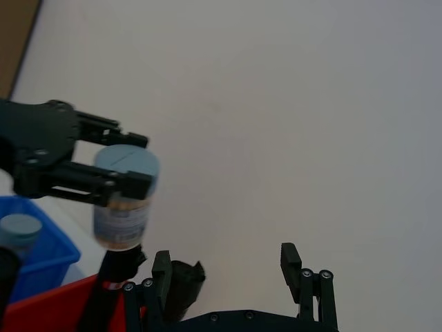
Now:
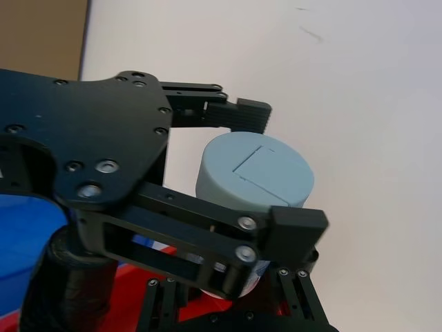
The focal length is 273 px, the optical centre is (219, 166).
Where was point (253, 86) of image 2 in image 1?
[167, 141]
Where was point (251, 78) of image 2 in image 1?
[166, 135]
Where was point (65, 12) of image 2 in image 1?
out of view
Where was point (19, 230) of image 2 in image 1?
out of view
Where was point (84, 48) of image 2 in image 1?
[12, 94]
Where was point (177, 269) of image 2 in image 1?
moved
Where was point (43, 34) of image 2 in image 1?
out of view
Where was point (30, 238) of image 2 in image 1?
out of view
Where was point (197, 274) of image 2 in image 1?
on the gripper
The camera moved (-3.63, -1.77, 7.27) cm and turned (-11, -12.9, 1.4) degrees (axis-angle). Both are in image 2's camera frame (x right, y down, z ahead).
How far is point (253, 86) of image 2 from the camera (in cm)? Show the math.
In image 1: (167, 141)
Lens distortion: small
With the camera's turn undone = (167, 141) rotated by (11, 12.9, -1.4) degrees = (227, 88)
Shift in x = 227 - 253 = -26 px
Pixels from centre = 227 - 219 = 8 px
Depth = (focal length * move right - pixels from centre * move ahead) / shift = (273 * (-3.63) - 8 * 7.27) / (-26) = (-990.99 - 58.16) / (-26) = -1049.15 / (-26) = 40.4 cm
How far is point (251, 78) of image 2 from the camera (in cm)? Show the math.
In image 1: (166, 135)
Lens distortion: small
With the camera's turn undone = (166, 135) rotated by (11, 12.9, -1.4) degrees = (226, 82)
Shift in x = 226 - 251 = -25 px
Pixels from centre = 226 - 219 = 7 px
Depth = (focal length * move right - pixels from centre * move ahead) / shift = (273 * (-3.63) - 7 * 7.27) / (-25) = (-990.99 - 50.89) / (-25) = -1041.88 / (-25) = 41.7 cm
